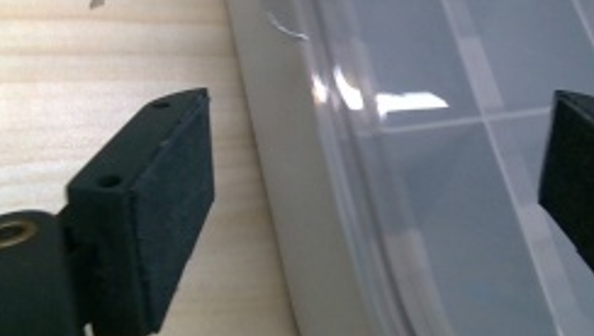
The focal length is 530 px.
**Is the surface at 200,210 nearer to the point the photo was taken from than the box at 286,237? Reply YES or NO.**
YES.

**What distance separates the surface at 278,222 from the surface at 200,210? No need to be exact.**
7 cm.

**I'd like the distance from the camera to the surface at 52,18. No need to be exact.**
19 cm.

